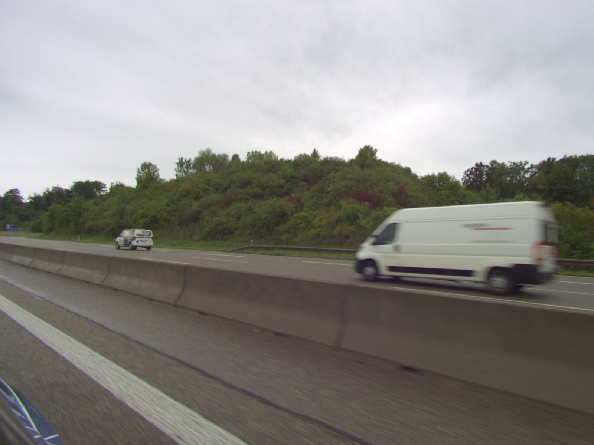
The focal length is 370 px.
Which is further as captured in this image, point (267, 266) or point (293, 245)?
point (293, 245)

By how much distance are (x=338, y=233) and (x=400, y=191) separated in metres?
9.61

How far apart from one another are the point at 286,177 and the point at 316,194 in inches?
332

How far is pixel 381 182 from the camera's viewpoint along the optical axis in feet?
132

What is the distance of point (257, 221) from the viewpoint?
1591 inches

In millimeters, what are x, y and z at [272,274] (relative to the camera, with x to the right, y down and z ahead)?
(-909, 1905, 14086)

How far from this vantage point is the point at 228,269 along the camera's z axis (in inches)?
635

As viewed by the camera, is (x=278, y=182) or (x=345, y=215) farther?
(x=278, y=182)

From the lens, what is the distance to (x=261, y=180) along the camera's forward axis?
169 ft

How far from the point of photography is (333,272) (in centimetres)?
1622

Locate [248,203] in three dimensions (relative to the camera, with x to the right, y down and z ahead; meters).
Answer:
(-6.63, -2.52, 51.10)

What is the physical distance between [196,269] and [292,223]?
2290cm

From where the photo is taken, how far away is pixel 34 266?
14911 millimetres

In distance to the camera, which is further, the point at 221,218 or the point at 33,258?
the point at 221,218

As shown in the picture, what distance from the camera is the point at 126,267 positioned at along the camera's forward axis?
9.41 meters

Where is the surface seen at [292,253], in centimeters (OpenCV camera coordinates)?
(-37, 266, 3247)

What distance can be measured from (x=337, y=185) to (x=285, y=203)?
6.09 m

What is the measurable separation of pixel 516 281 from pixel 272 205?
3245 cm

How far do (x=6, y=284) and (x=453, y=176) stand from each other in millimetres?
41217

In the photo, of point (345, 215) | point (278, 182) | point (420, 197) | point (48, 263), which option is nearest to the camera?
point (48, 263)

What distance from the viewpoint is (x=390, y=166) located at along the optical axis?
5357 cm

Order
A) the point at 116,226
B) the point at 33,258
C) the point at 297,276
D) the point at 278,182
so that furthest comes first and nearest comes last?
the point at 116,226 → the point at 278,182 → the point at 33,258 → the point at 297,276

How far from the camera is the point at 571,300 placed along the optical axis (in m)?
8.52
